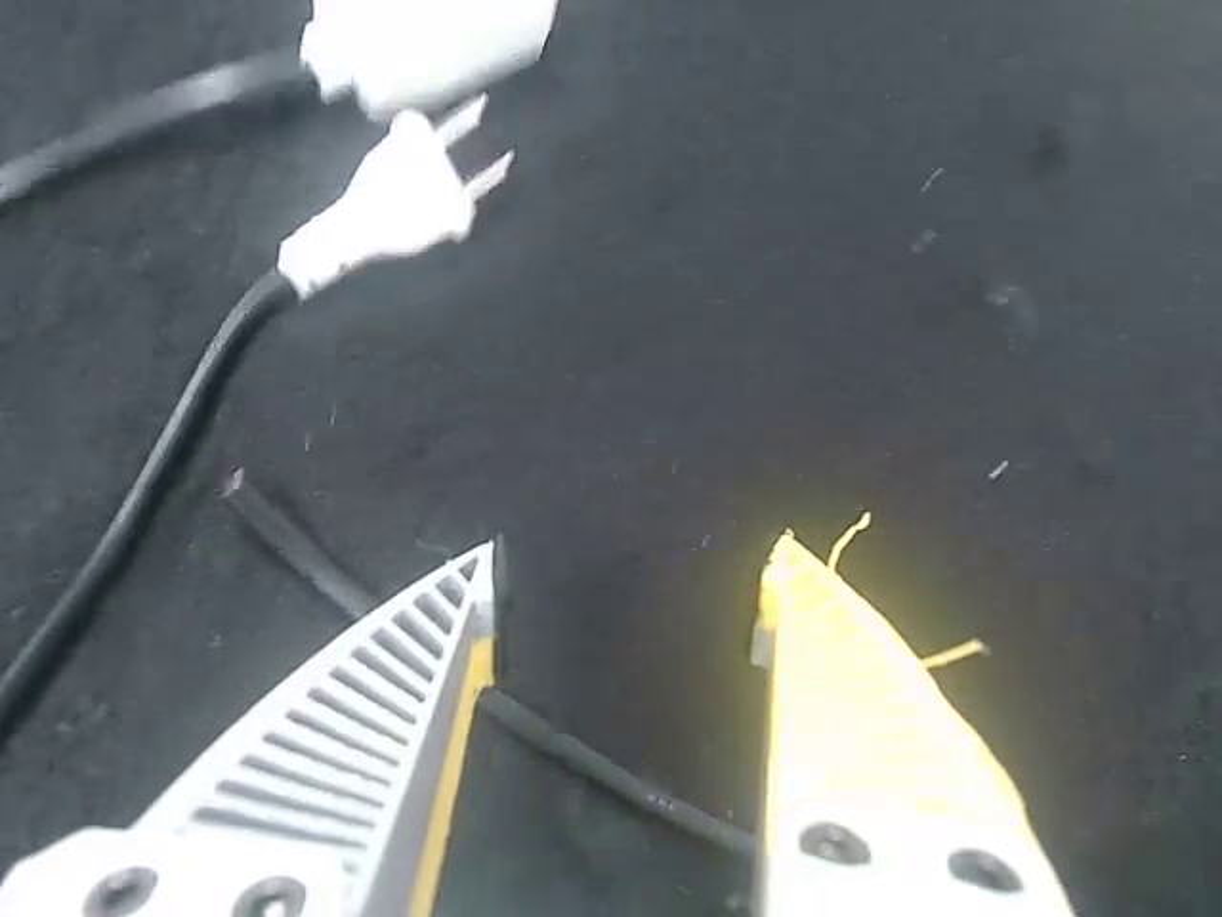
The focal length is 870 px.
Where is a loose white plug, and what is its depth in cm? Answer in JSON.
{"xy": [384, 191], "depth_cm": 17.9}
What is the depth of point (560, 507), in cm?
18.4
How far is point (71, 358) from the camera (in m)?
0.166
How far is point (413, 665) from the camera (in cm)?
10.2
